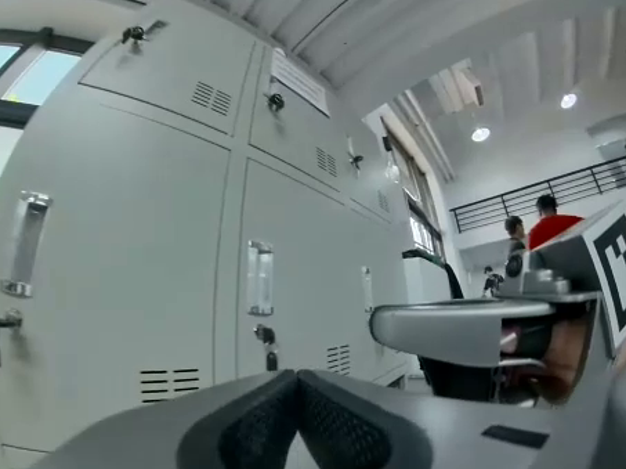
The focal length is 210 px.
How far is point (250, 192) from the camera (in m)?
0.314
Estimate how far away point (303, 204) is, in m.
0.389
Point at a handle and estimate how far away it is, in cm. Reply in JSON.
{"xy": [259, 278], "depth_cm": 29.5}
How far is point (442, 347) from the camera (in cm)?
9.3
